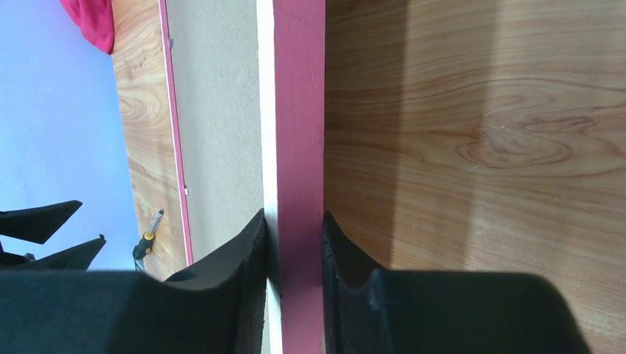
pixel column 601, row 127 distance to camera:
12.1 cm
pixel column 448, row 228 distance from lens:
17.3 cm
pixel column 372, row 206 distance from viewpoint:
20.9 cm
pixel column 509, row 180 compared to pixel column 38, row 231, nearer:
Pixel column 509, row 180
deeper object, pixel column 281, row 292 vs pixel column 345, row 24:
Pixel column 345, row 24
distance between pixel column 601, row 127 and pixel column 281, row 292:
13.7 cm
